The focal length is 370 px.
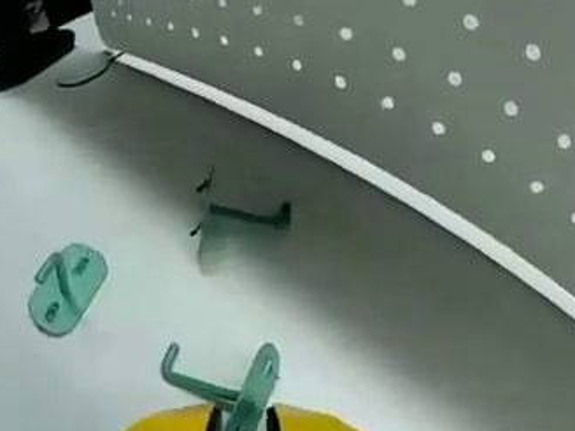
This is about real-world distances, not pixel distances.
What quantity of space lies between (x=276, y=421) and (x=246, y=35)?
185mm

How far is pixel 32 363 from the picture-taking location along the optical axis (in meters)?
0.12

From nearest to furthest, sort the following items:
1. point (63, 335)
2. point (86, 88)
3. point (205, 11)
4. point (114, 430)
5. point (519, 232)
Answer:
1. point (114, 430)
2. point (63, 335)
3. point (519, 232)
4. point (205, 11)
5. point (86, 88)

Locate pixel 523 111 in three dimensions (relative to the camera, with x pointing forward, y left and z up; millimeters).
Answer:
(120, -94, 41)

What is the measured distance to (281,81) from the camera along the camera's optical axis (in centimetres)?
19.5

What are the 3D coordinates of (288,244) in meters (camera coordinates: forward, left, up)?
(0.170, -0.001, -0.013)

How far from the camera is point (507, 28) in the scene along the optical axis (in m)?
0.10

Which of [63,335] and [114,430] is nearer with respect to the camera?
[114,430]

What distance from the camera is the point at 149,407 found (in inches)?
4.67

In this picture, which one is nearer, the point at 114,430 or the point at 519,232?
the point at 114,430

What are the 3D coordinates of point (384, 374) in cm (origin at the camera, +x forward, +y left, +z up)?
(13.3, -4.0, -6.1)

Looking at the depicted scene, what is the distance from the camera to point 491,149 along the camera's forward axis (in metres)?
0.14

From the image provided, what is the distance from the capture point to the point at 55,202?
181 mm

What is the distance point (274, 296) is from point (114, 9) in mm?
255

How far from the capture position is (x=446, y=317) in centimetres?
15.0

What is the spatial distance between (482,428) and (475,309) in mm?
55

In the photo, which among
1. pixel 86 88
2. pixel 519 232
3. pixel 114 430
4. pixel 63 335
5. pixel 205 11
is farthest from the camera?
pixel 86 88

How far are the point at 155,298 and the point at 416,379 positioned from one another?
0.375 feet

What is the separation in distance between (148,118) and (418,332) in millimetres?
206

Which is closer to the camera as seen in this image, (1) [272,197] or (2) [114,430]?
(2) [114,430]

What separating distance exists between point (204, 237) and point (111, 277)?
0.05m

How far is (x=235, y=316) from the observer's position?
0.480ft

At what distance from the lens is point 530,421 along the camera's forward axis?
0.387 feet
